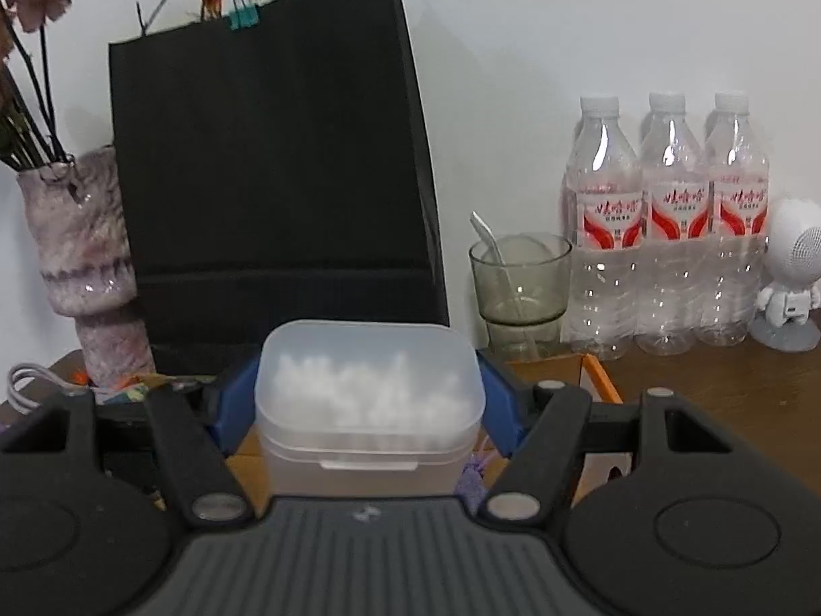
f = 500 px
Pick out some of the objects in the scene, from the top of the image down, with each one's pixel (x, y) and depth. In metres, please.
1. clear plastic water bottle: [739, 165]; 0.335 m
2. clear plastic water bottle: [676, 176]; 0.355 m
3. clear plastic water bottle: [603, 191]; 0.364 m
4. marble vase: [73, 211]; 0.404 m
5. glass cup: [522, 299]; 0.394 m
6. white cable: [21, 372]; 0.465 m

